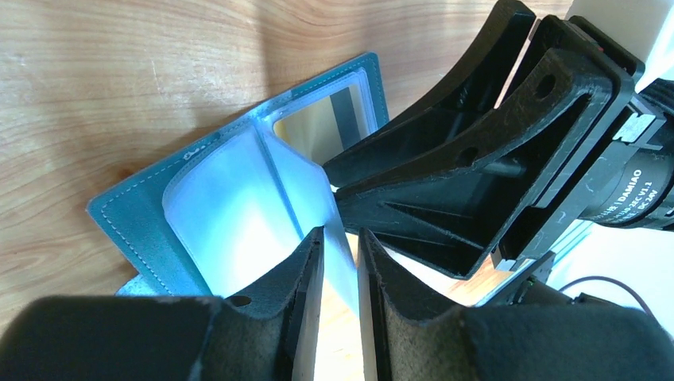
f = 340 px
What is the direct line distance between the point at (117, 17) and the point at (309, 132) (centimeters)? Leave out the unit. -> 9.1
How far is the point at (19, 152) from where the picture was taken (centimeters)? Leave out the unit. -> 11.7
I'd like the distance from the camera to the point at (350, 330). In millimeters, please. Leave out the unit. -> 284
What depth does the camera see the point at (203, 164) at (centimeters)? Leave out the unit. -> 15.1
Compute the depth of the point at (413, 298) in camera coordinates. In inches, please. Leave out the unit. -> 3.0
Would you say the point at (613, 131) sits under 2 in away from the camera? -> no
